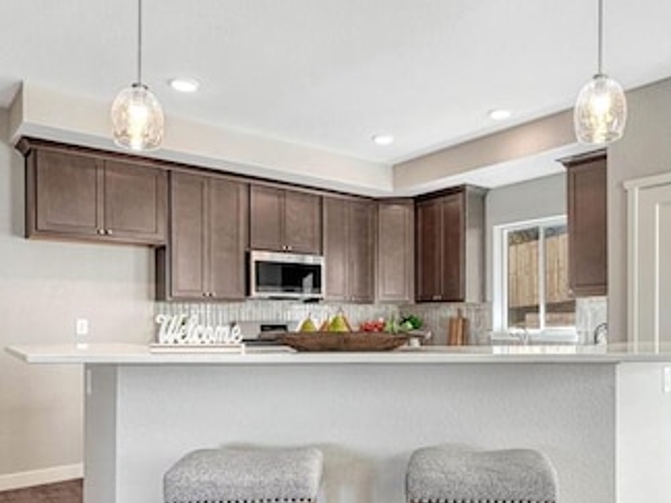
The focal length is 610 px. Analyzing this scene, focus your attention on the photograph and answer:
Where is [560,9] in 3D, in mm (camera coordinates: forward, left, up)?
(2906, -1066, 1122)

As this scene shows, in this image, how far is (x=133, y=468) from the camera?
2.34 meters

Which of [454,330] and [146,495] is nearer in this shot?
[146,495]

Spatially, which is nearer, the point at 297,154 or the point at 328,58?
the point at 328,58

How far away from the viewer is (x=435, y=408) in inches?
89.2

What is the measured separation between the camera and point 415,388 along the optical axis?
89.9 inches

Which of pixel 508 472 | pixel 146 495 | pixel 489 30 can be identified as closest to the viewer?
pixel 508 472

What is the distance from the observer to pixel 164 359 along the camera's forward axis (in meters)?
1.96

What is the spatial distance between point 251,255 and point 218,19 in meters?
2.32

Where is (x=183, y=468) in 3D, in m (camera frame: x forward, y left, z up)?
(1.93, 0.48, -0.70)

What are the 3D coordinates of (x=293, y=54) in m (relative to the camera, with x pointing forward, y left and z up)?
(3.53, 0.21, 1.06)

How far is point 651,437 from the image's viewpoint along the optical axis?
235 centimetres

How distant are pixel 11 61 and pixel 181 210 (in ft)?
4.99

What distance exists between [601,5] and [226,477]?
2.55 m

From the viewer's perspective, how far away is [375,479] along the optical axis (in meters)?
2.26

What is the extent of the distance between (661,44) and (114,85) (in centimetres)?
318

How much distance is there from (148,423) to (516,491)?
1.41m

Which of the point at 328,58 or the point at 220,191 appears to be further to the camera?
the point at 220,191

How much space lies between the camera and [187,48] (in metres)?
3.49

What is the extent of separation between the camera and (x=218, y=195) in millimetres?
5076

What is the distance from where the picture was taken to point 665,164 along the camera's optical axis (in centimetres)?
361

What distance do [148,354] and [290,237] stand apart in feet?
11.4

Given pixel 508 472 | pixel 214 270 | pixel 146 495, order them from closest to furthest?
pixel 508 472 → pixel 146 495 → pixel 214 270
